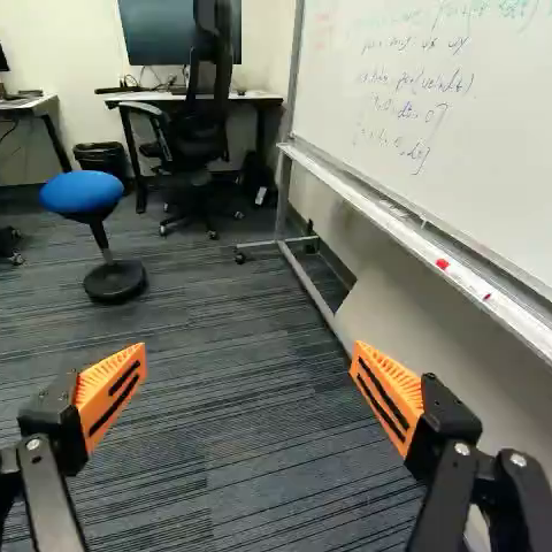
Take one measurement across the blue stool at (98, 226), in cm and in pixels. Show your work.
Real size ~ 60.9 cm
Opposite edges: (71, 173), (133, 295)
Size in the image = sqrt((133 - 71)**2 + (295 - 173)**2) = 137 px
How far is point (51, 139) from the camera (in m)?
2.28
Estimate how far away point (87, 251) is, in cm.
182.4
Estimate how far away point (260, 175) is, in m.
2.34
